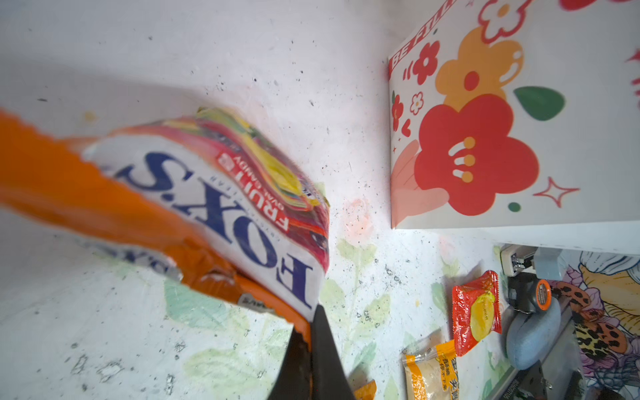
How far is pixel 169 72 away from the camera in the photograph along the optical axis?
0.171 meters

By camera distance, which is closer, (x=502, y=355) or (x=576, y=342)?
(x=502, y=355)

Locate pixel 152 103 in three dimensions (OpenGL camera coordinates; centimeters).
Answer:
(-11.7, 6.1, -16.4)

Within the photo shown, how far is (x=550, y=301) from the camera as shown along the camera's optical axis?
362mm

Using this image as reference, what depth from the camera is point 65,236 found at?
136mm

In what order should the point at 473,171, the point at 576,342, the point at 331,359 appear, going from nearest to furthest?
the point at 331,359 → the point at 473,171 → the point at 576,342

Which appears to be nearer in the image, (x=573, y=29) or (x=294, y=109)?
(x=573, y=29)

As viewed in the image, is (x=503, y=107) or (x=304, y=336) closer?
(x=304, y=336)

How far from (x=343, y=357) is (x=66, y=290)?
8.60 inches

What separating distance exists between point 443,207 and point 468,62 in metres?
0.109

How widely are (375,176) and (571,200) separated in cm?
15.3

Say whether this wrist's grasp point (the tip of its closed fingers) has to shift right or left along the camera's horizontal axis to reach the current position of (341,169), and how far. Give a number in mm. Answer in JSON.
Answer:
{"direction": "right", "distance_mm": 32}

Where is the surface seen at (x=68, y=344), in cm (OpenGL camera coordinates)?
(-14.4, -8.4, -13.2)

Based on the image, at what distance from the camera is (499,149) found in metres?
0.157

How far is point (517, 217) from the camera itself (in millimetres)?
156

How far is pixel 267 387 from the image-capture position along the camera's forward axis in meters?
0.183

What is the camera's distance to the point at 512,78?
0.144 metres

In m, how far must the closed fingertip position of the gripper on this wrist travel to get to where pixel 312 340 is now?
0.021

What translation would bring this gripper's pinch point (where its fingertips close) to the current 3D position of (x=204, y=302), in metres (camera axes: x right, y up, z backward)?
(-0.079, -0.025, -0.073)

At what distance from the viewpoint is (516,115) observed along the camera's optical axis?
145 millimetres

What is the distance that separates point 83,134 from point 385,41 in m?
0.323

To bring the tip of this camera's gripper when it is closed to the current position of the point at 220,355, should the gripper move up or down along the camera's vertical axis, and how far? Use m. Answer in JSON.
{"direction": "down", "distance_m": 0.064}

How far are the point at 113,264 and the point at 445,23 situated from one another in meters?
0.298

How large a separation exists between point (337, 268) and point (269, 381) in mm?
103

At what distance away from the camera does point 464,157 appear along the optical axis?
17.9 cm

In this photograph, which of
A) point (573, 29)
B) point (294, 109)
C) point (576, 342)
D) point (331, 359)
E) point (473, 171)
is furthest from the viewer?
point (576, 342)

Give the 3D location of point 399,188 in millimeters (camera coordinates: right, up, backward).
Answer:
(96, 5, -246)
